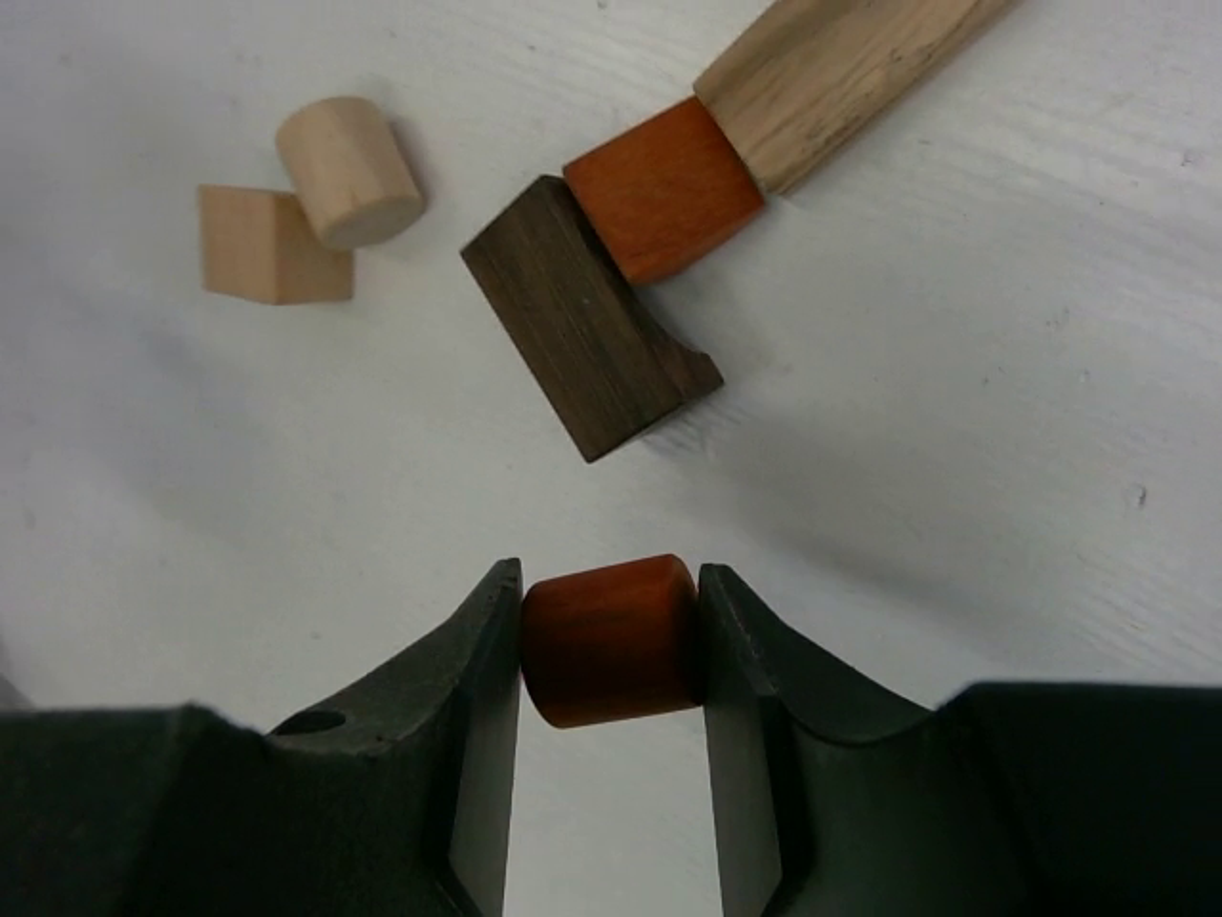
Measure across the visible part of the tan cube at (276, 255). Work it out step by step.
Actual size ~ 3.0 cm
Edges: (276, 191), (276, 302)
Size in the image = 302 - 191 = 111 px
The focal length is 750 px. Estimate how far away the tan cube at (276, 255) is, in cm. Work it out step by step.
Distance = focal length * actual size / size in the image = 750 * 3.0 / 111 = 20.3 cm
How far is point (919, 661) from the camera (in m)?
0.183
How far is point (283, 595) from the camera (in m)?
0.272
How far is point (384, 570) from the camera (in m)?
0.245
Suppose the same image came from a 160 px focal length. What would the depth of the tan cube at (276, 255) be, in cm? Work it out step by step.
Distance = focal length * actual size / size in the image = 160 * 3.0 / 111 = 4.3 cm
